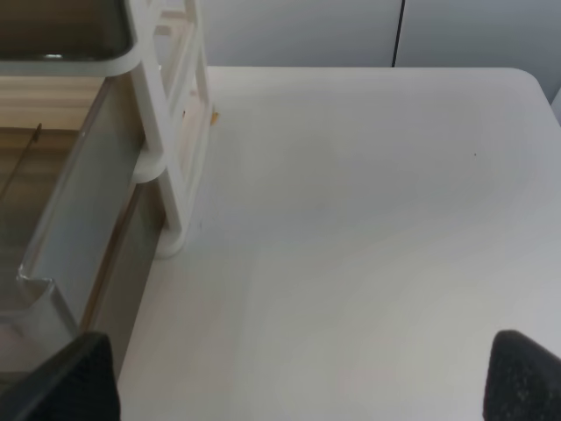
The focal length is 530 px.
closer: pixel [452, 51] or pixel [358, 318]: Pixel [358, 318]
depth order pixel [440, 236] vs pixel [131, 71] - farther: Pixel [440, 236]
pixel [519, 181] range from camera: 516 mm
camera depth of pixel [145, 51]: 334 mm
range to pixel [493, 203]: 497 mm
